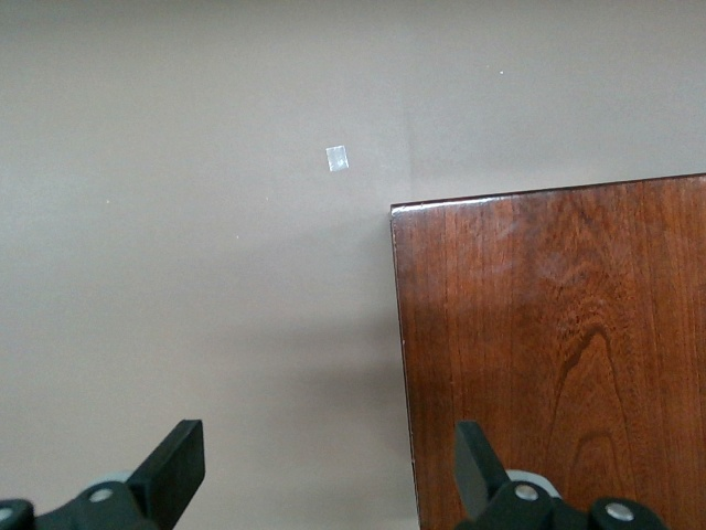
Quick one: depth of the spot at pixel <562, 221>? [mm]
336

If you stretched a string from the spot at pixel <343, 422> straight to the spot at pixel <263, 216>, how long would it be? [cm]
29.4

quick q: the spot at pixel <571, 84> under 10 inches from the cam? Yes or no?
no

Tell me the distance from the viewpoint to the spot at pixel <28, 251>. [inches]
22.7

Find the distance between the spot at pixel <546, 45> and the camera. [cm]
51.6

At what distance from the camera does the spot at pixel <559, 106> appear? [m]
0.523

